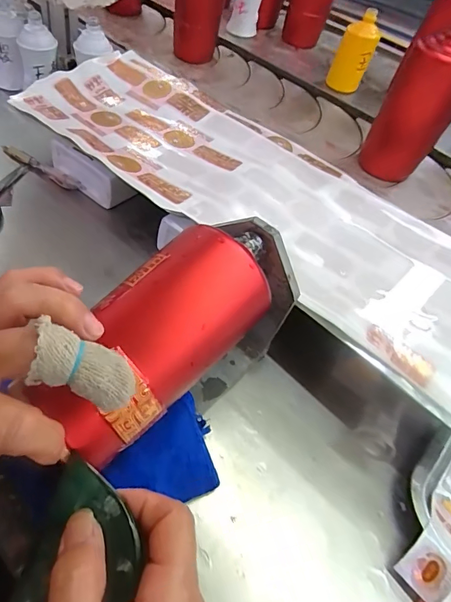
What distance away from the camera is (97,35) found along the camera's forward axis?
1.752 feet

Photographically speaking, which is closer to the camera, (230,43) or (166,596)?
(166,596)

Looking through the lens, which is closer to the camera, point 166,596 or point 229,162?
point 166,596

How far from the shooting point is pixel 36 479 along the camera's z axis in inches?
10.84

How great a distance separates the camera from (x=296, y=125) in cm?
63.3

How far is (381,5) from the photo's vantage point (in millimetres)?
915

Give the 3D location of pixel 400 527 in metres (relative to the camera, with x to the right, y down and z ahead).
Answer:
(0.125, 0.164, 0.345)

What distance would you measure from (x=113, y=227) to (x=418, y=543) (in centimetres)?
38.9

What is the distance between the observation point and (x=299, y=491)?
0.340 meters

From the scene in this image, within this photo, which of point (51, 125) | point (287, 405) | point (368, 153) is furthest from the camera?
point (368, 153)

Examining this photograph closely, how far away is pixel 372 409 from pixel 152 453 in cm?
18.5

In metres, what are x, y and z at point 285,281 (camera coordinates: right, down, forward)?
(0.044, -0.018, 0.329)

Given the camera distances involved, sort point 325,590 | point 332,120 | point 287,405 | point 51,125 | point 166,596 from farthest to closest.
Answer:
point 332,120 > point 51,125 > point 287,405 > point 325,590 > point 166,596

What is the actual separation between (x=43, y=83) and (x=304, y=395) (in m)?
0.494

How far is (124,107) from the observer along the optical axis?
52.1 cm

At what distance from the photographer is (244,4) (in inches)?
28.19

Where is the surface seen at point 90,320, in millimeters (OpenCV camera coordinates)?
(-70, 9, 202)

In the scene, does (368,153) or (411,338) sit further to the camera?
(368,153)

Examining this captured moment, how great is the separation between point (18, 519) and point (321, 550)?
0.207 metres

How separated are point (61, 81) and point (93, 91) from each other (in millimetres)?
48

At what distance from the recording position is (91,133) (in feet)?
1.519

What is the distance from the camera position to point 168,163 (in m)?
0.463

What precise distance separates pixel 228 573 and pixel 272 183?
369 mm
